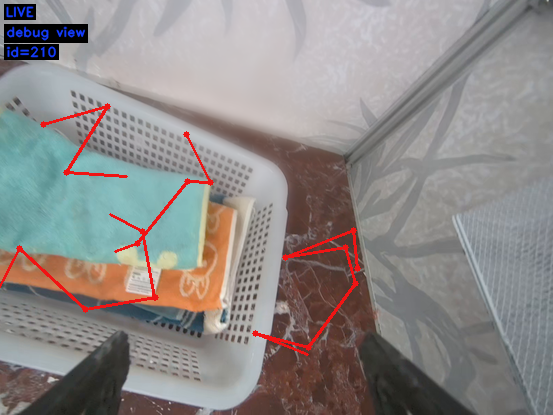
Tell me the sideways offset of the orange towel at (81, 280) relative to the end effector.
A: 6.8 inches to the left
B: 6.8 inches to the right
A
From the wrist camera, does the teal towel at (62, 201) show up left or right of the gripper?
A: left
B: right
A
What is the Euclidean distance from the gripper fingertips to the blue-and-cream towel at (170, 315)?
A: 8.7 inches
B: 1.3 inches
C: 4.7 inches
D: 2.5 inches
A
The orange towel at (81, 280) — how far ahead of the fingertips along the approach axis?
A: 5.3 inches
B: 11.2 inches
A
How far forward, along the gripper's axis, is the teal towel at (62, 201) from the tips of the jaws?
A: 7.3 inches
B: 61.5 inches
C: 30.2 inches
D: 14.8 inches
A
